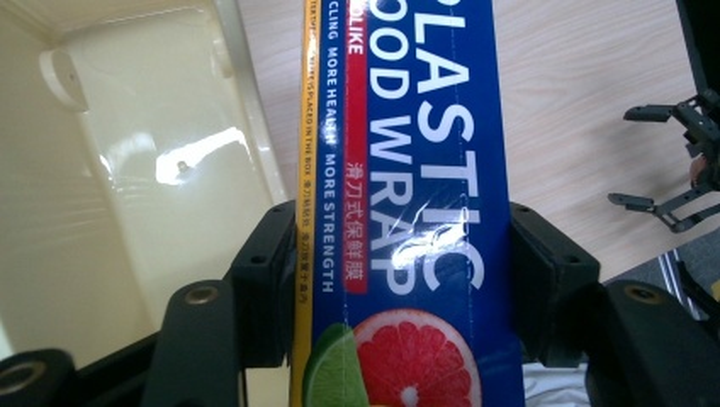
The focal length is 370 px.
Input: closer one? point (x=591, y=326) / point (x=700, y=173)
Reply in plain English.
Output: Point (x=591, y=326), it seems.
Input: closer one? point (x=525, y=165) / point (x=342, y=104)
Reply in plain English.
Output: Point (x=342, y=104), it seems.
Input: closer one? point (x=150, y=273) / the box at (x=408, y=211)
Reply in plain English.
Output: The box at (x=408, y=211), it seems.
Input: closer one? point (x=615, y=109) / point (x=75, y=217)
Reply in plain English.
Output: Point (x=75, y=217), it seems.
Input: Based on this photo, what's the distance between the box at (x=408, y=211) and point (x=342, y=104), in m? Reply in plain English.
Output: Estimated: 0.032 m.
